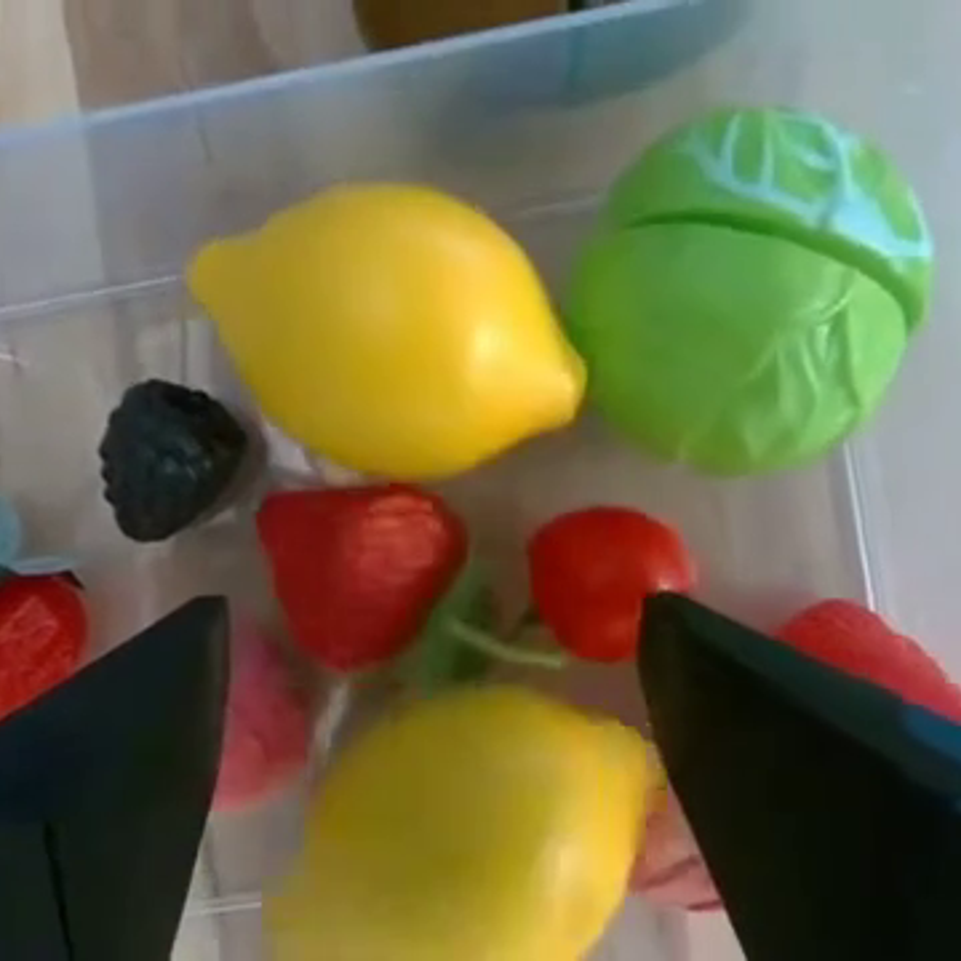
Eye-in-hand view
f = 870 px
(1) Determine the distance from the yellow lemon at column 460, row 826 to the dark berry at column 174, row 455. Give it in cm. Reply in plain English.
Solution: The real-world distance between the yellow lemon at column 460, row 826 and the dark berry at column 174, row 455 is approximately 7.2 centimetres.
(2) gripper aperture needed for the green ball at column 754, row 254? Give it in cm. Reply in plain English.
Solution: The estimated width of the green ball at column 754, row 254 is 4.5 centimetres.
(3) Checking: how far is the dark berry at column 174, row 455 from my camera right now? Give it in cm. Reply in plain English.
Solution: The dark berry at column 174, row 455 is at a depth of 14.3 centimetres.
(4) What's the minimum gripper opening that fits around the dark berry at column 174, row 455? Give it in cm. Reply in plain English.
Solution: Measured across, the dark berry at column 174, row 455 comes to 2.2 centimetres.
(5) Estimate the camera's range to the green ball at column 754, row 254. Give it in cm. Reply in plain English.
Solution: Looking through the camera, the green ball at column 754, row 254 is about 11.4 centimetres away.
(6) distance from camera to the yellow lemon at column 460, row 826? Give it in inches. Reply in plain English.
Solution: From where the picture was taken, the yellow lemon at column 460, row 826 is about 4.7 inches away.
